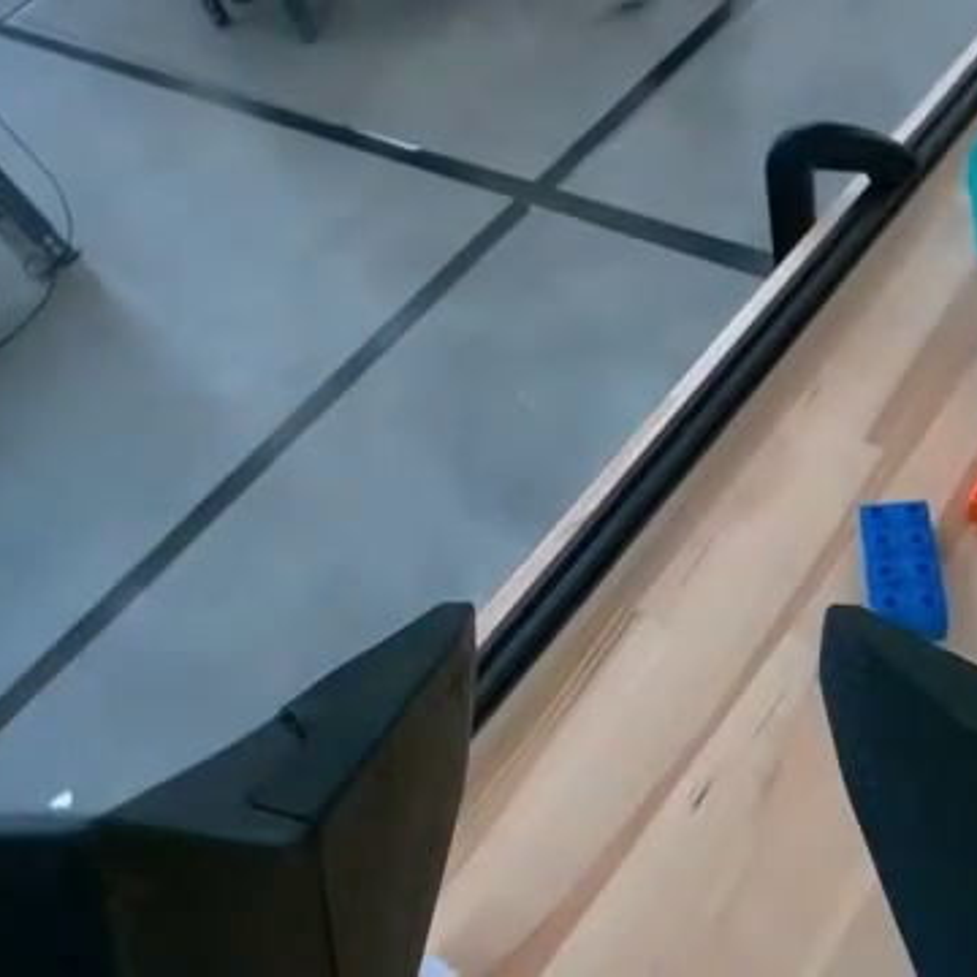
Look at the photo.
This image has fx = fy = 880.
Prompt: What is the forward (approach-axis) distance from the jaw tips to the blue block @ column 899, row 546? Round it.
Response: 0.27 m

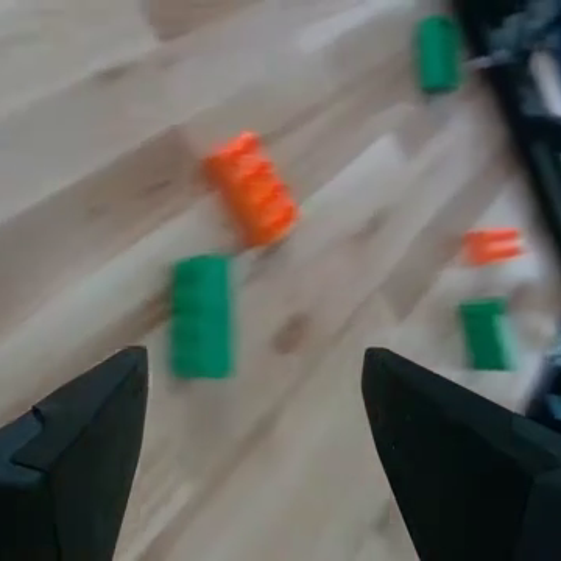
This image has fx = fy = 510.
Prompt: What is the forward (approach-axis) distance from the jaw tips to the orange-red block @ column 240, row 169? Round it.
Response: 0.20 m

